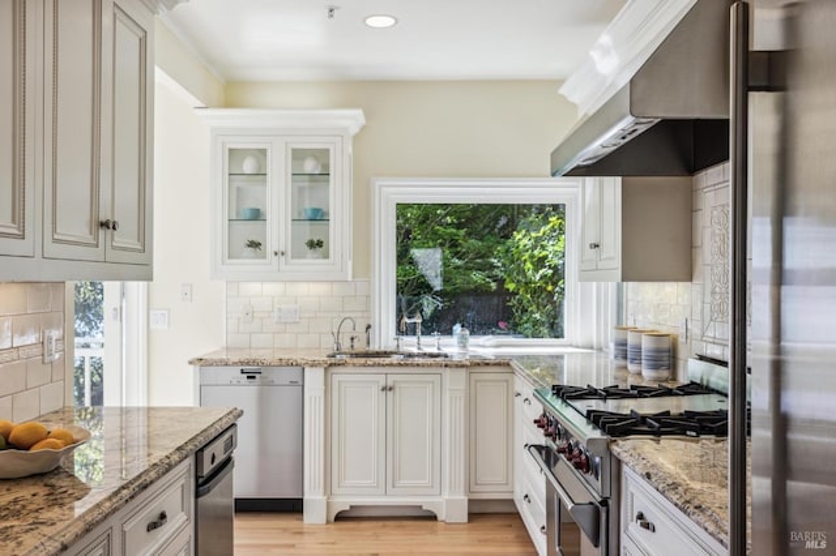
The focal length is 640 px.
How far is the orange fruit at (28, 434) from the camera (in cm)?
153.0
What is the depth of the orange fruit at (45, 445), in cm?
151.5
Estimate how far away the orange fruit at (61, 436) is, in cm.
157.0
